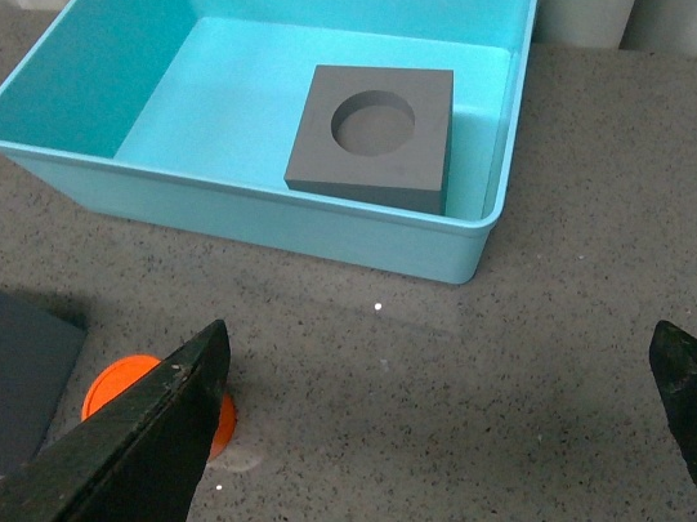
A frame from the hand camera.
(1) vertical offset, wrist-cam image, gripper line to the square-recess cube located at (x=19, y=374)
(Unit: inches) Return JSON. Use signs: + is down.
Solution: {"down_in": 6.1}
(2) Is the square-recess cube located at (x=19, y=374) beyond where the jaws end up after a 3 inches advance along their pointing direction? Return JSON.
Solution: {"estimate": true}
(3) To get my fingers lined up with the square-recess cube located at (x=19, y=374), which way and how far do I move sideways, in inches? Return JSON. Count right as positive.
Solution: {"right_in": -8.7}
